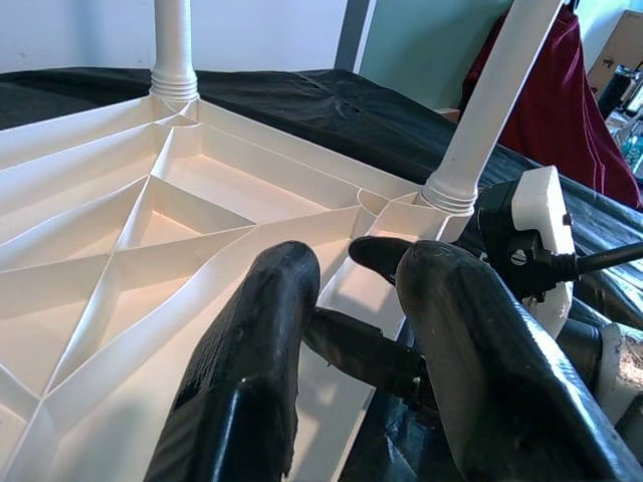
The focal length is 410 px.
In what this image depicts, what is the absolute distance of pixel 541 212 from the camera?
0.163 meters

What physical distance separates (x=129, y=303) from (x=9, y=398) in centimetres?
9.0

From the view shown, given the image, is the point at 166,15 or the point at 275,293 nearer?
the point at 275,293

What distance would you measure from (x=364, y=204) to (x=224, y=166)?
0.472 ft

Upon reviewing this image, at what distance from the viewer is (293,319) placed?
7.2 centimetres

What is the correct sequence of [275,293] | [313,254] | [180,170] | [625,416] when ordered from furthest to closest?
[180,170] > [625,416] > [313,254] > [275,293]

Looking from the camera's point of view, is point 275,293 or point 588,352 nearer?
point 275,293

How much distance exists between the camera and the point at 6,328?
0.652 ft

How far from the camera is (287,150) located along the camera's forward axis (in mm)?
371

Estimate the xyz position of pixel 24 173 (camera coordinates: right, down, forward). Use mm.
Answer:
(-198, -46, 267)

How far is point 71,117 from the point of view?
0.325m

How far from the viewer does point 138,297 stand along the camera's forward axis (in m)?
0.248

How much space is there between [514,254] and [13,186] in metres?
0.299

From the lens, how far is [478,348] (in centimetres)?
6.4

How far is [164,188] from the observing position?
0.278 m

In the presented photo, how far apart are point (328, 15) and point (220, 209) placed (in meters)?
0.711

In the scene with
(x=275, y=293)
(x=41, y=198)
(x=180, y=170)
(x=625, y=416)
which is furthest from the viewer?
(x=180, y=170)

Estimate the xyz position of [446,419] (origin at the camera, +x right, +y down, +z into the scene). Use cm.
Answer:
(2.3, 3.3, 7.6)

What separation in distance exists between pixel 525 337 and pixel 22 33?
585 mm

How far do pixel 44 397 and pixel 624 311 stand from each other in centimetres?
46.9

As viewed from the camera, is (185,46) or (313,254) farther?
(185,46)

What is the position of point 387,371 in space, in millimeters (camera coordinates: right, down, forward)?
(28, 56, 175)

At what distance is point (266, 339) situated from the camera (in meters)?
0.062
